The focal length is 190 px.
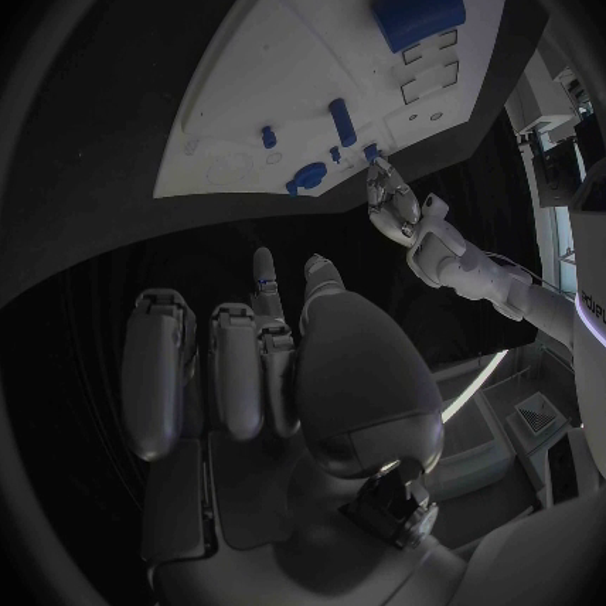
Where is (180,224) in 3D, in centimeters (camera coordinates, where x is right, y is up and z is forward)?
(-22.7, 11.5, 29.7)

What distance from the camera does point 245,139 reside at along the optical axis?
15.5 cm

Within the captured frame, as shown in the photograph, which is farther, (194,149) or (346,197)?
(346,197)

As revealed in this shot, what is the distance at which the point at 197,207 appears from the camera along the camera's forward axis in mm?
273

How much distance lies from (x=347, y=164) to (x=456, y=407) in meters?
1.685

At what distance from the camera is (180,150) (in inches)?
5.60

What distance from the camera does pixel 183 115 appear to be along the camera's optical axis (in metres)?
0.107

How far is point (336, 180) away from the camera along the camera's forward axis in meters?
0.395

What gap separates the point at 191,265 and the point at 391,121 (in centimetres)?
77.1

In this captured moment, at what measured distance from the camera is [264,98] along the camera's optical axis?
0.378ft

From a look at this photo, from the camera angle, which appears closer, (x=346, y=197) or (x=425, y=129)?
(x=425, y=129)

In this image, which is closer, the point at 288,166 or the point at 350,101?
the point at 350,101

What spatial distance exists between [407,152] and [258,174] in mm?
339

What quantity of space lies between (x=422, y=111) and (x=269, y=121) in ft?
0.722

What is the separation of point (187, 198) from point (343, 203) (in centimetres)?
56.0

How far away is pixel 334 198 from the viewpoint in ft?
1.842

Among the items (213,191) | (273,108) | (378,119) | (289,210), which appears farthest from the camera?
(289,210)

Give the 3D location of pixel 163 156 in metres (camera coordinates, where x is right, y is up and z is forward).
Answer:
(-0.143, 0.118, 0.139)

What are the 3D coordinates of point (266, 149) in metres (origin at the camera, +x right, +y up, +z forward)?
(-0.046, 0.154, 0.204)

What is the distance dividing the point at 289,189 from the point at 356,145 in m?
0.134

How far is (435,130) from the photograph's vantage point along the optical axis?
24.8 centimetres

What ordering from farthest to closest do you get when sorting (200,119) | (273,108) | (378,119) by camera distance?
(378,119) > (273,108) > (200,119)

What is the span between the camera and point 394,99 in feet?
0.544
